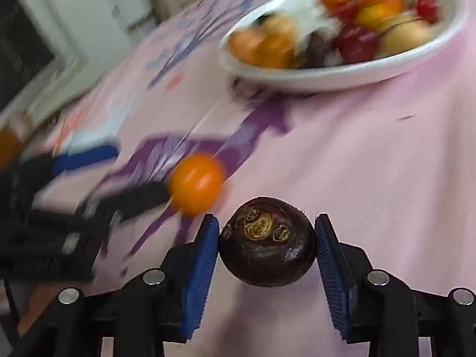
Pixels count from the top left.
Operator: Someone ordered these by distance from the lens, farthest first: the dark fruit seen at (266, 245), then the orange seen at (195, 183). Is that wrong or correct?
Options: correct | wrong
Robot: wrong
Operator: Consider two claims. First: the dark fruit seen at (266, 245) is farther from the lens than the orange seen at (195, 183). Second: the orange seen at (195, 183) is farther from the lens than the dark fruit seen at (266, 245). Which one is correct, the first claim or the second claim?
Options: the second claim | the first claim
Robot: the second claim
